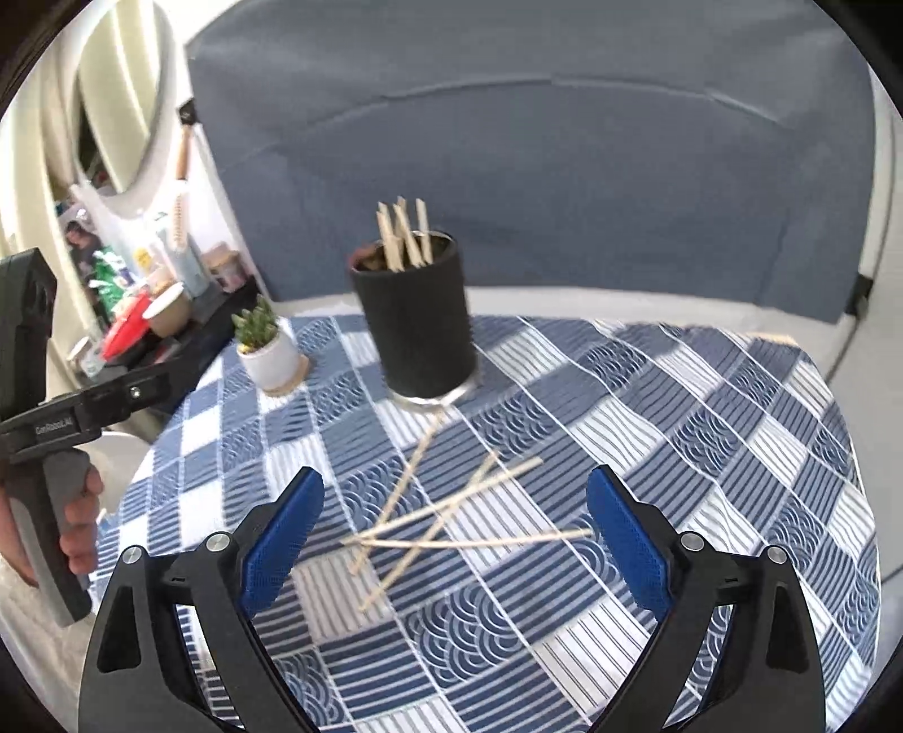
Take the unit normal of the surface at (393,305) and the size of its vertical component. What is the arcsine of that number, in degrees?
1 deg
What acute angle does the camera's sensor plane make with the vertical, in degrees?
42 deg
